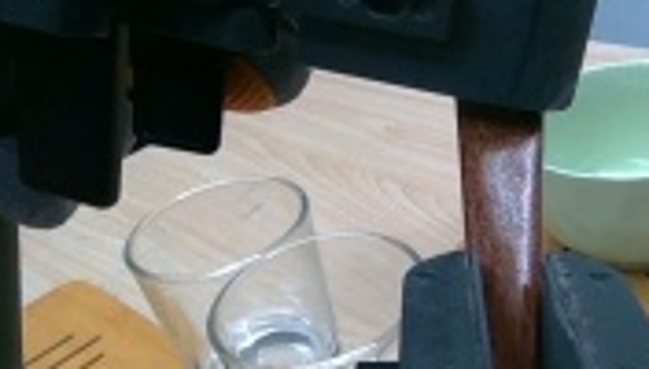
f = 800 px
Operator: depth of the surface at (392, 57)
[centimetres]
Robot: 11.3 cm, roughly.
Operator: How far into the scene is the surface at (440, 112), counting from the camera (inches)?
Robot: Estimated at 22.3 in.
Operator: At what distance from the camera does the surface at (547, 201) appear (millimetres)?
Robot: Maybe 345 mm.
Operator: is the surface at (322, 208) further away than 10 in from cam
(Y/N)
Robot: Y
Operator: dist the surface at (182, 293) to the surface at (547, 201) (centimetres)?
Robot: 16.0 cm
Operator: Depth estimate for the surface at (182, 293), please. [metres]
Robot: Looks like 0.297 m.
